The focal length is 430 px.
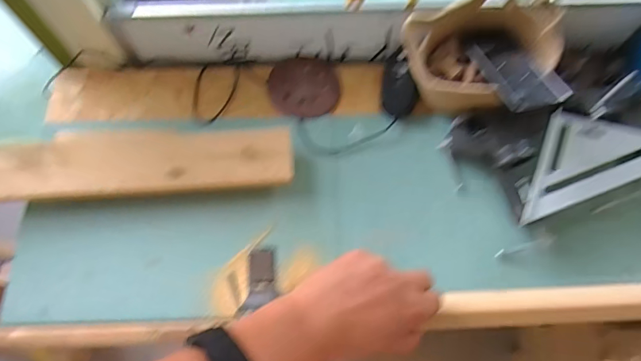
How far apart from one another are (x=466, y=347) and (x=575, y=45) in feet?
2.457

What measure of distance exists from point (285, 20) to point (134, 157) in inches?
12.08

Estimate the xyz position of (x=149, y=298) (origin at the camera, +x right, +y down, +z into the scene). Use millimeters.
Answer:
(-240, 165, 606)

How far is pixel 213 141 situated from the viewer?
2.158 ft

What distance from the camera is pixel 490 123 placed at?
0.627 meters

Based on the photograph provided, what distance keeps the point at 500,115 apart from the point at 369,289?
0.409 meters

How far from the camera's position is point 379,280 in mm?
333

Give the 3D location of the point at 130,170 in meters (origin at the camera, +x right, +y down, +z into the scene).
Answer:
(-0.274, -0.014, 0.623)

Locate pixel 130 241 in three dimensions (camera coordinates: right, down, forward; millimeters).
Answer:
(-265, 85, 601)

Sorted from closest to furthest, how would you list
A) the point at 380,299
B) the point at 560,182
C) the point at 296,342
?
1. the point at 296,342
2. the point at 380,299
3. the point at 560,182

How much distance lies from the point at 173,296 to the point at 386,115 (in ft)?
1.359

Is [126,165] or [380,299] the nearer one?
[380,299]

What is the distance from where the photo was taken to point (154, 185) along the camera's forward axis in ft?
1.949

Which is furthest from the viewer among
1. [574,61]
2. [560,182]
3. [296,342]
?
[574,61]

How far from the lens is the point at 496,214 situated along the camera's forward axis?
609 mm

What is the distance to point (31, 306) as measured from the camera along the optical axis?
57.6 cm

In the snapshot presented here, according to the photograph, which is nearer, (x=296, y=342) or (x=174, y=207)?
(x=296, y=342)

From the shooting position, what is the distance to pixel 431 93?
62.8cm

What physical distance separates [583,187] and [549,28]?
225 mm

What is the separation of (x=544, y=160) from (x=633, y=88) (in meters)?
0.220

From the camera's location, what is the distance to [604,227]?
1.952ft

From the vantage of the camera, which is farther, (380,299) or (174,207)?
(174,207)

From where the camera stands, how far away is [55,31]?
65.9cm
